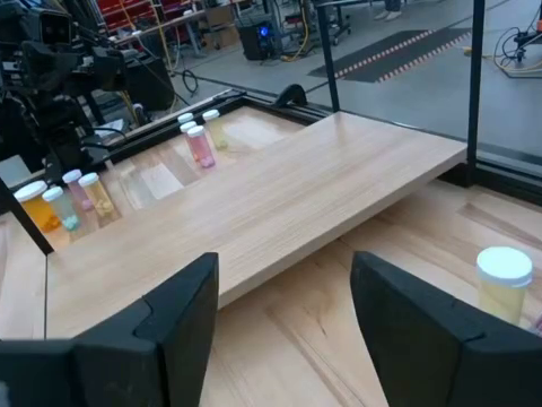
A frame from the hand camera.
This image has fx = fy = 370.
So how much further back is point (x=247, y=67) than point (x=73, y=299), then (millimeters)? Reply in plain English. The depth of point (x=247, y=67) exceeds that of point (x=73, y=299) by 4753mm.
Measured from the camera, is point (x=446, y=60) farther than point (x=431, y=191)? Yep
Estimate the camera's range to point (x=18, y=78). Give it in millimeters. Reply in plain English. Along the camera's viewing axis, point (x=18, y=78) is 463mm out.
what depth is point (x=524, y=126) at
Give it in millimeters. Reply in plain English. The distance from the camera to point (x=524, y=126) is 2073mm.
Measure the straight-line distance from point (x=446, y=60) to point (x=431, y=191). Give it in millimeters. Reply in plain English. The segment joining point (x=446, y=60) and point (x=431, y=191) has a length of 3491mm.
